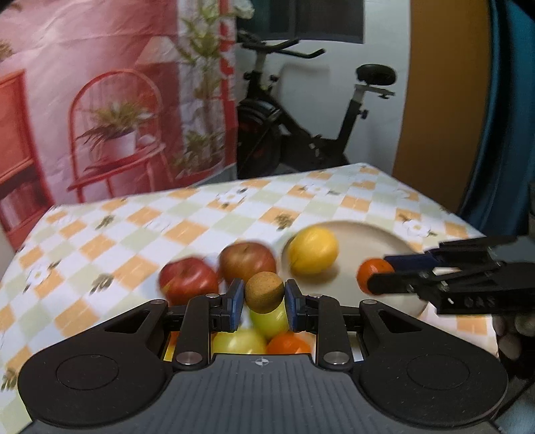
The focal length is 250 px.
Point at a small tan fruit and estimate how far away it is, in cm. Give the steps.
Position in the image: (264, 288)
Edge pixels: (264, 271), (264, 313)
Size in pixels = 313 − 271 = 42 px
Physical size ≈ 2.9 cm
Depth = focal length × physical size ÷ size in pixels = 250 × 2.9 ÷ 42 = 17.3 cm
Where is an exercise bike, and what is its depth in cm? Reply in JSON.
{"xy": [262, 144], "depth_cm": 143.5}
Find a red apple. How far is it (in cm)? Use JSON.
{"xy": [188, 277], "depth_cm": 23.4}
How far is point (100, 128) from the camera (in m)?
0.691
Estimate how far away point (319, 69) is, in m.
1.296
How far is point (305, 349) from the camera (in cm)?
20.0
